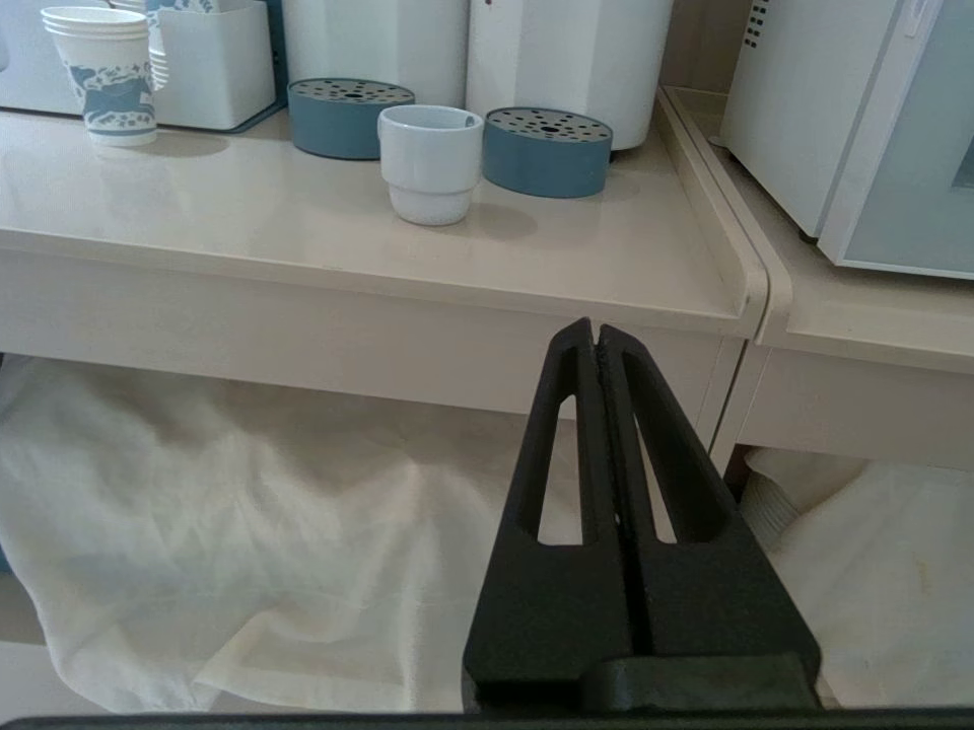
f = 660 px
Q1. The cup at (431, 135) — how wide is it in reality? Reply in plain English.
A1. 0.071m, roughly.

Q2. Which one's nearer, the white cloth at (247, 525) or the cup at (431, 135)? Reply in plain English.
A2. It's the cup.

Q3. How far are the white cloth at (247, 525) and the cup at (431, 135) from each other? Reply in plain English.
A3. 0.471m or so.

